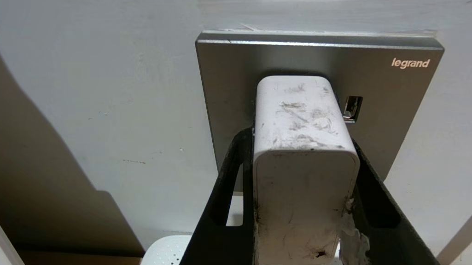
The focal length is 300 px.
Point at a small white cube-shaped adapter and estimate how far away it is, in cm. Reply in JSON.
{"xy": [305, 153], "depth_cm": 9.0}
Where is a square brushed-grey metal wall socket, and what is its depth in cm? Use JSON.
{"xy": [378, 68], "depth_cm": 11.2}
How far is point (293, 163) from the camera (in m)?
0.092
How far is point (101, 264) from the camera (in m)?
0.264
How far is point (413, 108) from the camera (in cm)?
12.5
